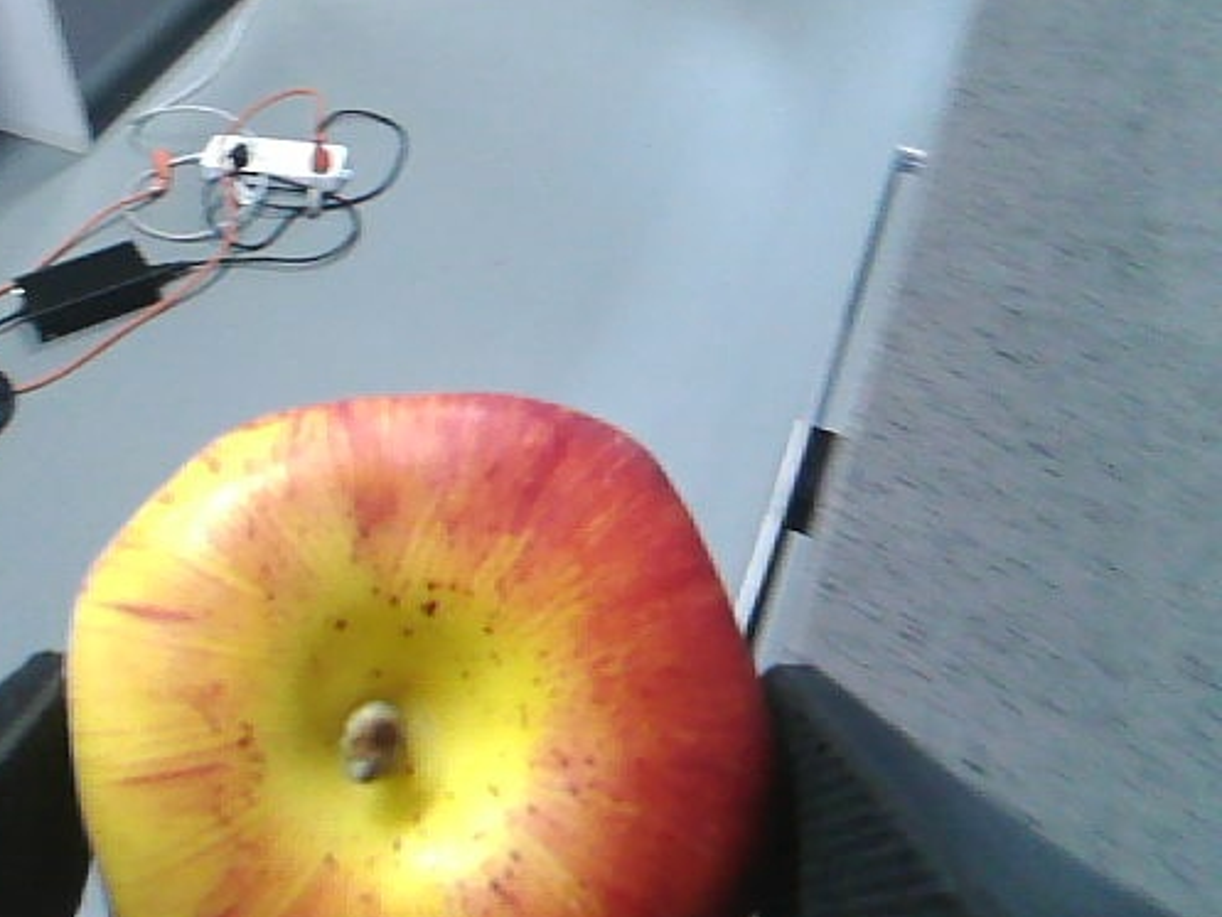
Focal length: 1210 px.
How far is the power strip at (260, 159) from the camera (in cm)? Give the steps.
True size ≈ 22.4 cm
Edges: (203, 153), (347, 169)
Size in pixels = √((347 - 203)² + (169 - 153)²) = 145 px
Distance = focal length · true size / size in pixels = 1210 · 22.4 / 145 = 186.9 cm
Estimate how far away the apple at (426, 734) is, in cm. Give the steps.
True size ≈ 6.0 cm
Edges: (73, 751), (766, 718)
Size in pixels = √((766 - 73)² + (751 - 718)²) = 694 px
Distance = focal length · true size / size in pixels = 1210 · 6.0 / 694 = 10.5 cm
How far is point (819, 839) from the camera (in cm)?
10.1
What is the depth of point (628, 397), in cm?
157.8
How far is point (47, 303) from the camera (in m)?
1.616
